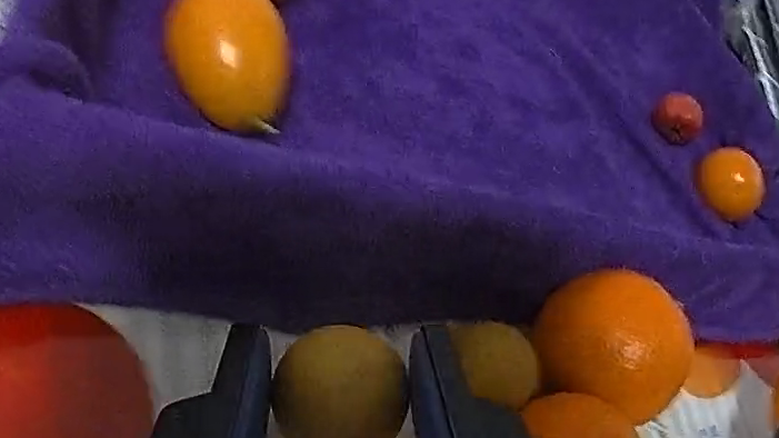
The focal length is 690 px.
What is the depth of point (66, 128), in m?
0.116
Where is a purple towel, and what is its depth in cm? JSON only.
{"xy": [469, 149], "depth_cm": 22.1}
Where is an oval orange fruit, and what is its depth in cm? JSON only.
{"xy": [222, 29], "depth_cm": 16.7}
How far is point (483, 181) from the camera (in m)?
0.213
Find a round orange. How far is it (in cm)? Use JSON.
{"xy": [611, 335], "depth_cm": 14.8}
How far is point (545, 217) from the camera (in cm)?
15.9
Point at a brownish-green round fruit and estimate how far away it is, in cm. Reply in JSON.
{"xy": [339, 400], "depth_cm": 10.9}
